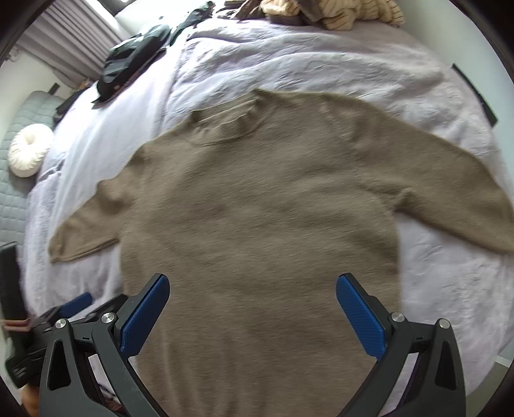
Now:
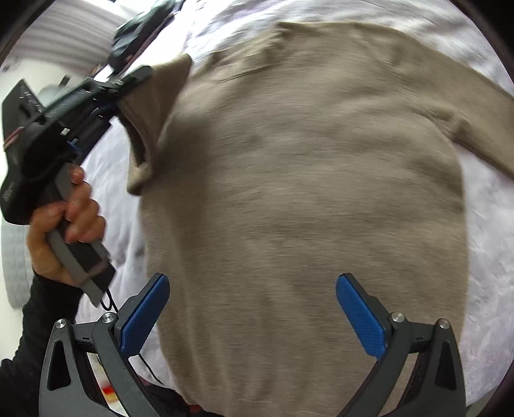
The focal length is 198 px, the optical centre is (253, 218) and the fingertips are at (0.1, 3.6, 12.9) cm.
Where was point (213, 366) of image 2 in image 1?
[186, 390]
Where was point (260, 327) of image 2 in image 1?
[223, 361]
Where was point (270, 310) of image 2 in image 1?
[233, 348]
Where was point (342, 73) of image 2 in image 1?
[304, 150]
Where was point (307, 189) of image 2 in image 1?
[261, 257]
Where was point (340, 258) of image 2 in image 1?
[285, 311]
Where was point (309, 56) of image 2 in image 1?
[278, 129]
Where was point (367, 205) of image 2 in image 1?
[308, 272]
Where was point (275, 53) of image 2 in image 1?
[248, 123]
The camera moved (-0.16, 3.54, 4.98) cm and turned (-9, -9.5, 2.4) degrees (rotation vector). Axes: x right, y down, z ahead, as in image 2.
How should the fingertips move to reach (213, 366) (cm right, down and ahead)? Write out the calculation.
Same point in image 1: (186, 390)
Lens distortion: too large to triangulate
Depth by eye ~ 19.9 cm
Right of the camera ~ -5.2 cm
Down from the camera ~ 19.1 cm
Offset = (right, down, depth) - fingertips = (-5.2, 19.1, 19.9) - (0.1, 3.6, 12.9) = (-5.3, 15.5, 7.0) cm
Between the fingers? no
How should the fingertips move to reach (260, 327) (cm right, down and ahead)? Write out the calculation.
Same point in image 1: (223, 361)
Lens distortion: too large to triangulate
Depth by eye ~ 18.4 cm
Right of the camera ~ 0.7 cm
Down from the camera ~ 11.5 cm
Offset = (right, down, depth) - fingertips = (0.7, 11.5, 18.4) - (0.1, 3.6, 12.9) = (0.6, 7.9, 5.5) cm
Between the fingers? no
